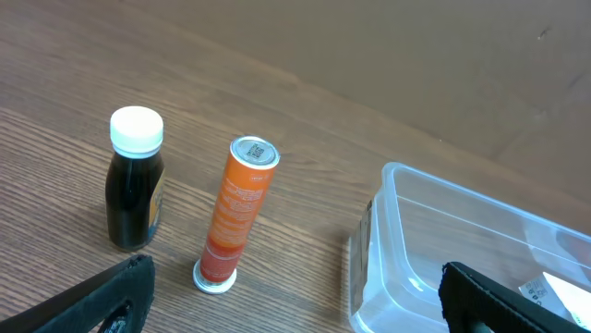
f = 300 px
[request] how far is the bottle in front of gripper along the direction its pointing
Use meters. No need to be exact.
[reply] 0.10 meters
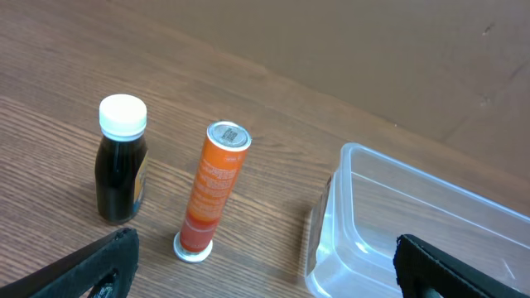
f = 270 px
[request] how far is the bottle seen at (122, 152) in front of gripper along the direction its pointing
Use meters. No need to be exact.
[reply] 0.10 meters
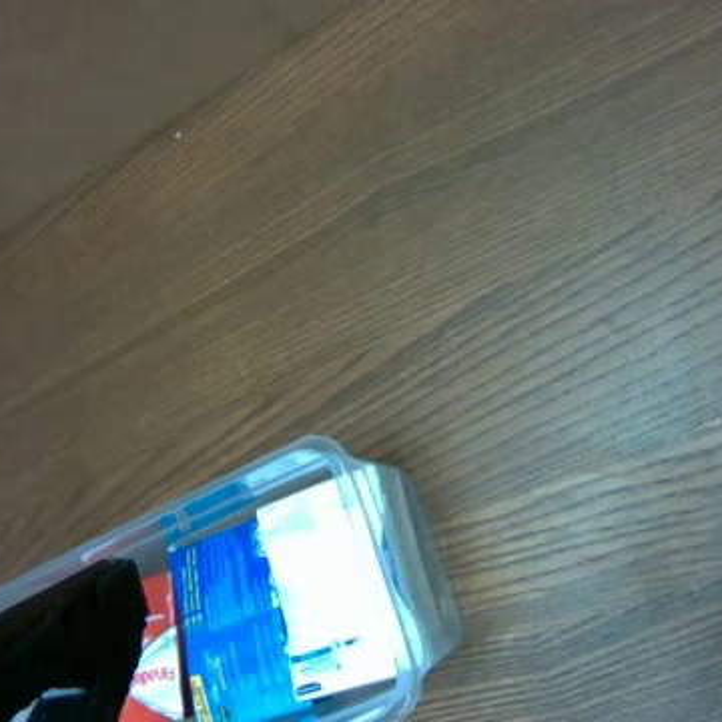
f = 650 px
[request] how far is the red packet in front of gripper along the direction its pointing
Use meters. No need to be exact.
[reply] 0.21 meters
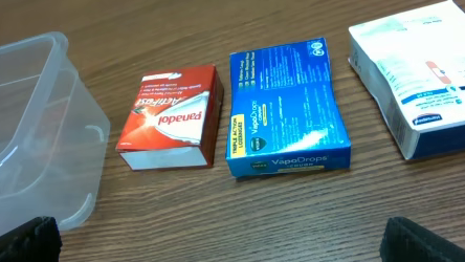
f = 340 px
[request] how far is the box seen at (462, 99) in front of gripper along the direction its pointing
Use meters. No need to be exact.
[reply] 0.12 meters
